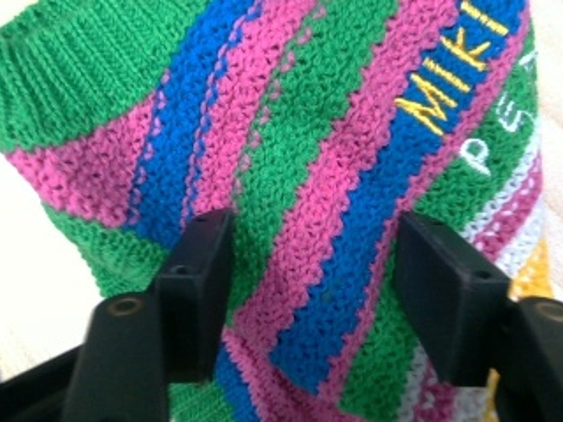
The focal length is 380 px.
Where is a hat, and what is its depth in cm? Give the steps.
Position in the image: (299, 132)
Edge pixels: (44, 210), (544, 210)
Apparent size = 544 − 44 = 500 px
Real size ≈ 12.5 cm
Depth = focal length × real size ÷ apparent size = 380 × 12.5 ÷ 500 = 9.5 cm
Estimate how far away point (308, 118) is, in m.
0.095
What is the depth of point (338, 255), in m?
0.093
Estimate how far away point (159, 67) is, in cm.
9.6
